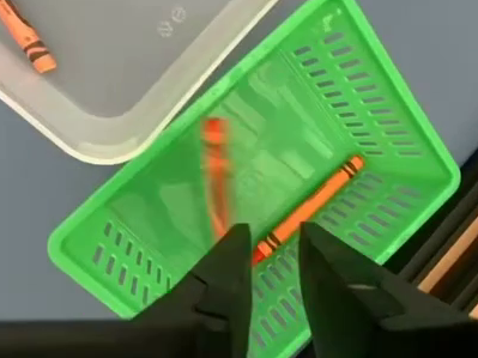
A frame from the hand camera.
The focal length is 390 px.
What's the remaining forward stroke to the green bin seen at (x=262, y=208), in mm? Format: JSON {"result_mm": 107}
